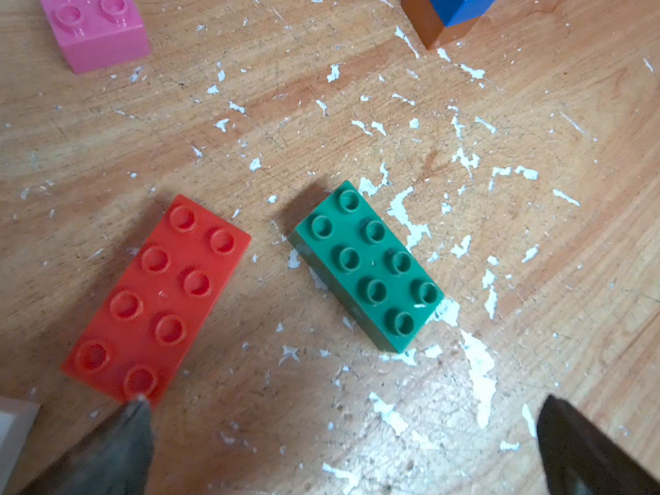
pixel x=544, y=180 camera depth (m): 0.223
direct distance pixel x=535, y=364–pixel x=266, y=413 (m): 0.132
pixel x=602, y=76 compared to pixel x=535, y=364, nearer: pixel x=535, y=364
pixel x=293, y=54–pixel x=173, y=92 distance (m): 0.062
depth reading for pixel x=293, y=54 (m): 0.191
